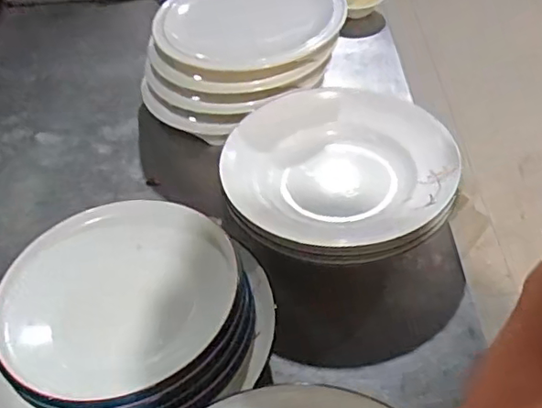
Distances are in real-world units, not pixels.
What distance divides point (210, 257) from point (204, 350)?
109 mm

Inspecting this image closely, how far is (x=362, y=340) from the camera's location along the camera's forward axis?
0.734 metres

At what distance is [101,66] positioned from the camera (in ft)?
3.605

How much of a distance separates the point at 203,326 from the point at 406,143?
0.401 metres

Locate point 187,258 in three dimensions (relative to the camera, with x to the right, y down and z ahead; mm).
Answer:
(-87, 56, 607)

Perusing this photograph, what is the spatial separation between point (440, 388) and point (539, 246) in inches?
46.60

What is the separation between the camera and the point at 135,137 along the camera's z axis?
95.0 centimetres

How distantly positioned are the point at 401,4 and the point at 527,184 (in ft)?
2.065

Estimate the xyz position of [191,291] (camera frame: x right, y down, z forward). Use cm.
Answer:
(-7.9, 8.7, 58.3)

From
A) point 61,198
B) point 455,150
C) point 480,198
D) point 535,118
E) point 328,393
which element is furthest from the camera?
point 535,118

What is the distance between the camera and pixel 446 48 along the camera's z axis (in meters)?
1.733

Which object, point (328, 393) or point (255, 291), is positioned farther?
point (255, 291)

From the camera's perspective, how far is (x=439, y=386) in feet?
1.876

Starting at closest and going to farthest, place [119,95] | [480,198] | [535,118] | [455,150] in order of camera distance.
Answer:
[455,150], [119,95], [480,198], [535,118]

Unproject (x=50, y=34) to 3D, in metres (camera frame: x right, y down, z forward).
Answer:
(-0.441, -0.340, 1.170)

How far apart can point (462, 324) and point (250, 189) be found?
295mm

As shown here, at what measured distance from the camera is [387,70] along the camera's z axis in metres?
1.047

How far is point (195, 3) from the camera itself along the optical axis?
91.9cm

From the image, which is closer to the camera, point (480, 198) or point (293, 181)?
point (293, 181)

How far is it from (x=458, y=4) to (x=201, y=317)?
1.512 metres

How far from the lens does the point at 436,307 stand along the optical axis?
2.383 ft

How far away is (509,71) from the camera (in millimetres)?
1887

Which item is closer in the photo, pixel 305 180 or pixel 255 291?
pixel 255 291
